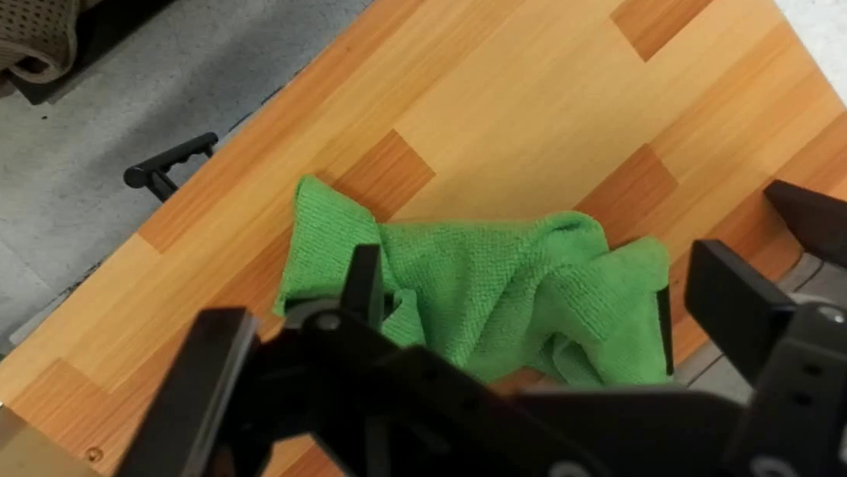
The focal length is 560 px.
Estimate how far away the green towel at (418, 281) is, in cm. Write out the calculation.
Real size ~ 16.7 cm
Opposite edges: (287, 264), (657, 314)
Size in pixels = sqrt((657 - 287)**2 + (314 - 264)**2) = 373 px
Depth = focal length * real size / size in pixels = 560 * 16.7 / 373 = 25.1 cm
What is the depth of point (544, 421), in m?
0.085
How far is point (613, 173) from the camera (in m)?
0.271
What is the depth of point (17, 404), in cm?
26.9
